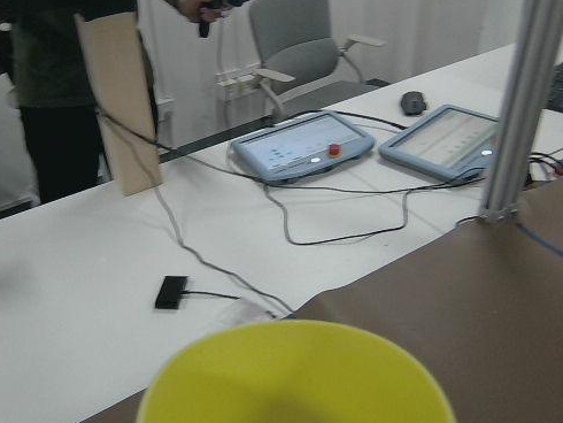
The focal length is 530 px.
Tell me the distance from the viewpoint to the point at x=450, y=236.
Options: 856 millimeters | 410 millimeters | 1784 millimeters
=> 856 millimeters
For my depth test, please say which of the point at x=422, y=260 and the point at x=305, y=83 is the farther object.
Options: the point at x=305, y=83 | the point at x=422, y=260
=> the point at x=305, y=83
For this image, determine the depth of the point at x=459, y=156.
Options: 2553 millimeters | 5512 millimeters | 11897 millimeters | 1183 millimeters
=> 1183 millimeters
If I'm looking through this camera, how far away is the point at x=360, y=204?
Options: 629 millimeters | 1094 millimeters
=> 1094 millimeters
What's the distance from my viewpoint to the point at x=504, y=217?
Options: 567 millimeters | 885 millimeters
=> 885 millimeters
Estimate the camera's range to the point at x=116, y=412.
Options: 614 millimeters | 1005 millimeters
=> 614 millimeters
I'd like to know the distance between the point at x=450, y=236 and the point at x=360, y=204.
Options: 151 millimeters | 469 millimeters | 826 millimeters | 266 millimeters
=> 266 millimeters
